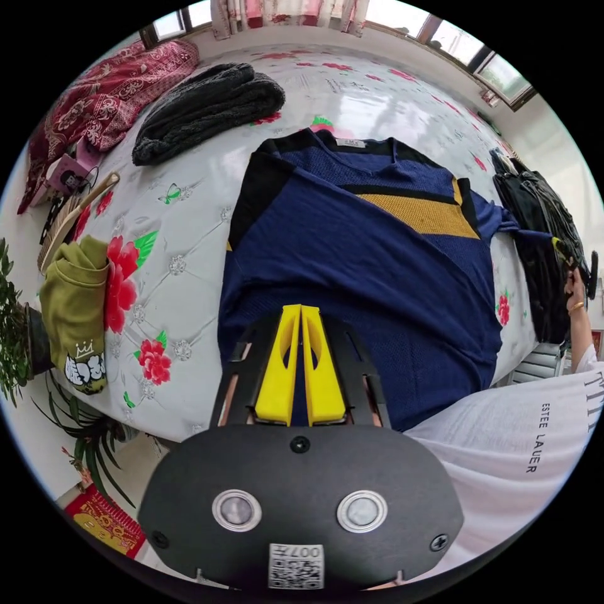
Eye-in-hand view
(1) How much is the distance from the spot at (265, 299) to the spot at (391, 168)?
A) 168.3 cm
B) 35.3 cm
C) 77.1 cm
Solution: B
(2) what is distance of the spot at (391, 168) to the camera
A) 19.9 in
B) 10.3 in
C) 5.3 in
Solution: B
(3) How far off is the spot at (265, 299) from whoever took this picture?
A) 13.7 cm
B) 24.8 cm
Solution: B
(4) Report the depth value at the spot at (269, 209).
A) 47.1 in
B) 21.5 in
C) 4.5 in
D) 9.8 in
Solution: D
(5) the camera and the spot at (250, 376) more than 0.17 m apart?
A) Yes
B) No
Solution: B
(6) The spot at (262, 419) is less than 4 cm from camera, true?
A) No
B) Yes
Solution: A
